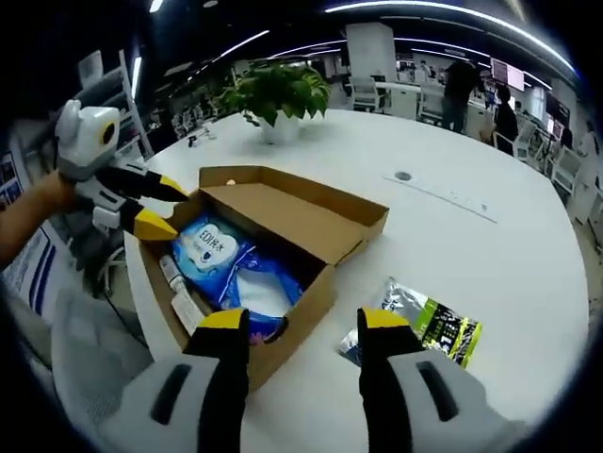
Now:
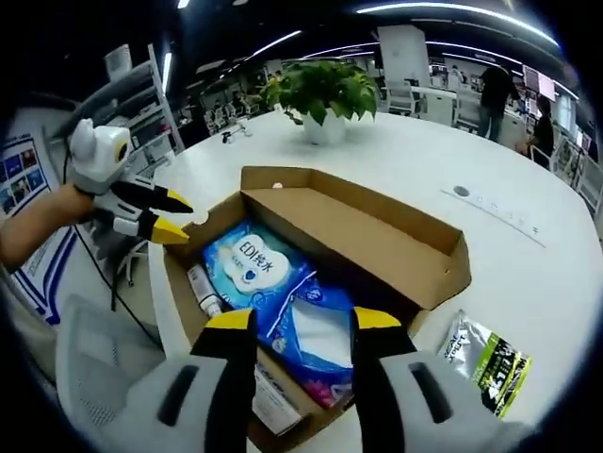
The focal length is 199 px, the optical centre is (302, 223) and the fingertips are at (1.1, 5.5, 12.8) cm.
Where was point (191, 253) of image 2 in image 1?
[162, 245]
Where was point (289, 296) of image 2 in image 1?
[234, 267]
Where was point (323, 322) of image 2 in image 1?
[260, 286]
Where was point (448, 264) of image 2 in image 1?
[365, 232]
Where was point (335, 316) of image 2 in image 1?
[269, 279]
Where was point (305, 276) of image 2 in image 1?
[246, 250]
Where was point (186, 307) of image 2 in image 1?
[160, 289]
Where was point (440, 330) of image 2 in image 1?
[368, 294]
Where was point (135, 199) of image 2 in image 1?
[120, 187]
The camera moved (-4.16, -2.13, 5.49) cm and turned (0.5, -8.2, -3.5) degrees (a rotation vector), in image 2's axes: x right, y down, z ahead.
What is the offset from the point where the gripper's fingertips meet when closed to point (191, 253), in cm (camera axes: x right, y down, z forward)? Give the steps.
In image 1: (162, 245)
Lens distortion: too large to triangulate
Depth by eye ≈ 27.8 cm
Right of the camera ≈ -17.5 cm
Down from the camera ≈ 4.8 cm
Offset = (right, down, depth) − fingertips = (-17.5, 4.8, 27.8) − (1.1, 5.5, 12.8) = (-18.6, -0.7, 15.0) cm
Between the fingers? no
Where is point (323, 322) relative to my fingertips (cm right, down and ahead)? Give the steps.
In image 1: (260, 286)
Lens distortion: too large to triangulate
Depth by eye ≈ 17.2 cm
Right of the camera ≈ 2.0 cm
Down from the camera ≈ 9.4 cm
Offset = (right, down, depth) − fingertips = (2.0, 9.4, 17.2) − (1.1, 5.5, 12.8) = (0.9, 3.9, 4.4) cm
Between the fingers? no
